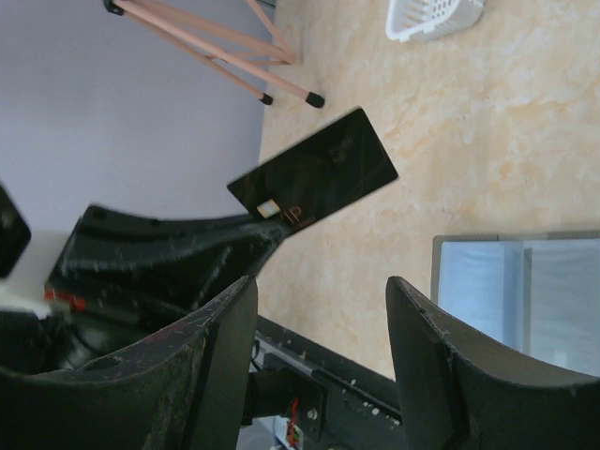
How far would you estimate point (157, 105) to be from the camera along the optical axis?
80.7 centimetres

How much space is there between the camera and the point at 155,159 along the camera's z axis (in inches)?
31.73

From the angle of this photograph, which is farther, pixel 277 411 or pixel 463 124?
pixel 277 411

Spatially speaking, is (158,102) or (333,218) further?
(158,102)

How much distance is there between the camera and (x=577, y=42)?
0.917 ft

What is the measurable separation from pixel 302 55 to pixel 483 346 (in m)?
0.710

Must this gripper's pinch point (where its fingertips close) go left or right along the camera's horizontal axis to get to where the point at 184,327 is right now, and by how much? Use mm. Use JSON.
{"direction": "left", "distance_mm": 35}

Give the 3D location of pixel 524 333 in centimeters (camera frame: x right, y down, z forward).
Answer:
(16.2, 7.8, 27.9)

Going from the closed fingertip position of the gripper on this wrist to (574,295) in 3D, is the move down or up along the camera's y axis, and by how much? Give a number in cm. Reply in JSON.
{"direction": "down", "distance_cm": 2.5}

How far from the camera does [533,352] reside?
270mm

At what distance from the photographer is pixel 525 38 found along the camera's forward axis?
1.046ft

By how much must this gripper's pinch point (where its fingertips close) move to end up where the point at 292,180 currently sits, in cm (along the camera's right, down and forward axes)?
(-1.2, -4.6, 7.7)

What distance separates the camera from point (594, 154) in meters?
0.260

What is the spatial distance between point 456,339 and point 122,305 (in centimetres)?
20.1

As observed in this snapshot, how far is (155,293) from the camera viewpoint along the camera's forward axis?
0.801ft

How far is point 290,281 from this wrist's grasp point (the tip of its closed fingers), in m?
0.513

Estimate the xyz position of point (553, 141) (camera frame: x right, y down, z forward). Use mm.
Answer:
(189, -63, 287)

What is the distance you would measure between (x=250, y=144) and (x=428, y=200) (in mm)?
568

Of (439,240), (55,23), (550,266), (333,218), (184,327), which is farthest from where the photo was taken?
(55,23)

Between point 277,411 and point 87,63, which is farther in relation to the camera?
point 87,63

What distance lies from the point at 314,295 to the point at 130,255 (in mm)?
375

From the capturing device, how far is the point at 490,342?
8.3 centimetres

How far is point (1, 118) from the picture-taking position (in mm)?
698

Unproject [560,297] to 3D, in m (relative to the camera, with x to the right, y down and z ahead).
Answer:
(0.176, 0.049, 0.259)

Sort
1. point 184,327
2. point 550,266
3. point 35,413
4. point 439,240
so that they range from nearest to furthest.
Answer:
point 35,413
point 184,327
point 550,266
point 439,240

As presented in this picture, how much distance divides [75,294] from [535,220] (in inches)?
12.14

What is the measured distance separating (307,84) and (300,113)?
49 millimetres
